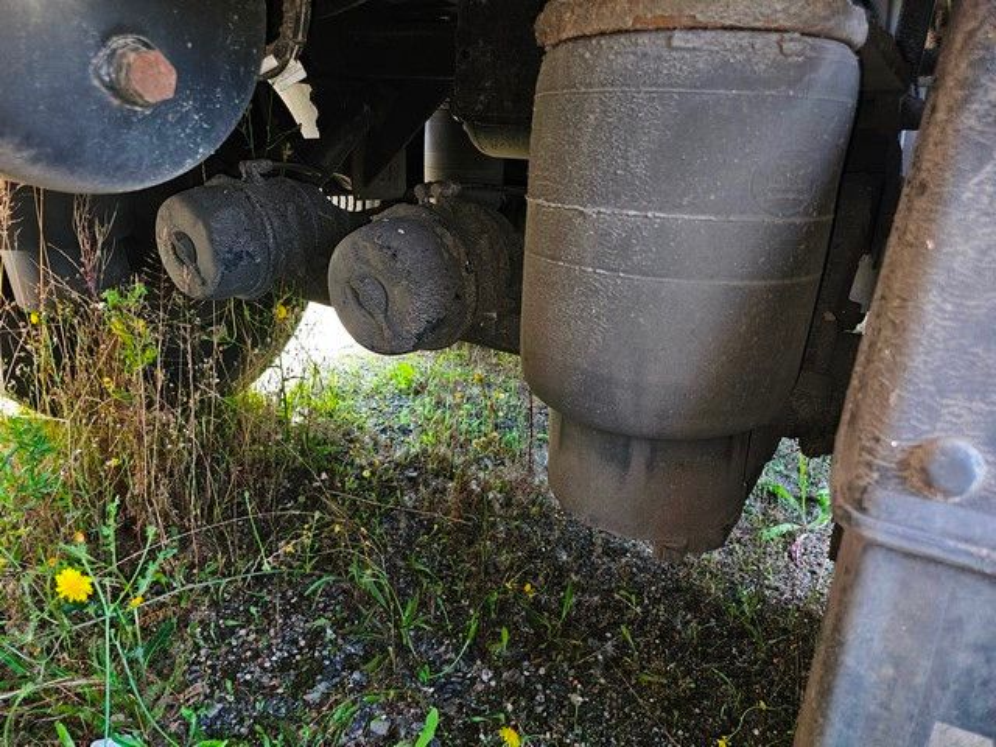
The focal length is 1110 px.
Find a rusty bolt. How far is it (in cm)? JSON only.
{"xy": [136, 72], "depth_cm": 75.3}
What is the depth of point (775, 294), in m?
0.74
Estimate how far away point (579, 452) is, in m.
0.90
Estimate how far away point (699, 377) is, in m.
0.76
